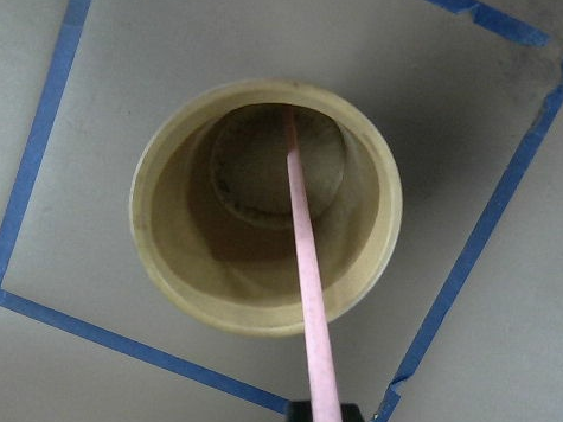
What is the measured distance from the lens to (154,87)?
0.283 metres

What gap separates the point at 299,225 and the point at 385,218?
40 mm

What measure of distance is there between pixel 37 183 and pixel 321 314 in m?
0.200

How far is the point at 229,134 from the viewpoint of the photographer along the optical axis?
0.279 meters

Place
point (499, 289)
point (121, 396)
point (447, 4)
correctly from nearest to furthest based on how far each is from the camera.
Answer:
point (447, 4) < point (499, 289) < point (121, 396)

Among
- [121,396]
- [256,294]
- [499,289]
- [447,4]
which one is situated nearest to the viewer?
[256,294]

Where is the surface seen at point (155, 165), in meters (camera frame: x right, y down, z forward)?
(-0.039, -0.014, 0.170)

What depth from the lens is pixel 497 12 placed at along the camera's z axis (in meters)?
0.271

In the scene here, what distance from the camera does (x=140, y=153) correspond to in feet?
0.952

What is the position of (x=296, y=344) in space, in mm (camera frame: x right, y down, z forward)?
(9, 77, 311)

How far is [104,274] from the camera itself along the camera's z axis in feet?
1.000

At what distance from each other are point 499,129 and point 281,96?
16.4cm

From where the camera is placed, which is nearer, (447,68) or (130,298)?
(447,68)

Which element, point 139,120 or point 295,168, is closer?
point 295,168

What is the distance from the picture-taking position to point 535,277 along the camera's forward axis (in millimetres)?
299

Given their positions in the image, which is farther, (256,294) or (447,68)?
(447,68)

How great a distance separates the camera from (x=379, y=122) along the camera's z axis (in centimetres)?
28.4

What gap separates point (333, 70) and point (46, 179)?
0.161 metres

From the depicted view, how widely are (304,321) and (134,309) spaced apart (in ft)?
0.529

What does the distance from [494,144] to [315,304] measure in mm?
167

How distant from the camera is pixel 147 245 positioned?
0.567 feet

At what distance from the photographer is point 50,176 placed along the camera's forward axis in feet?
0.965

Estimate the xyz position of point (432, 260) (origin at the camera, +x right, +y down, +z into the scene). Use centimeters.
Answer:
(8.2, 2.7, 29.8)
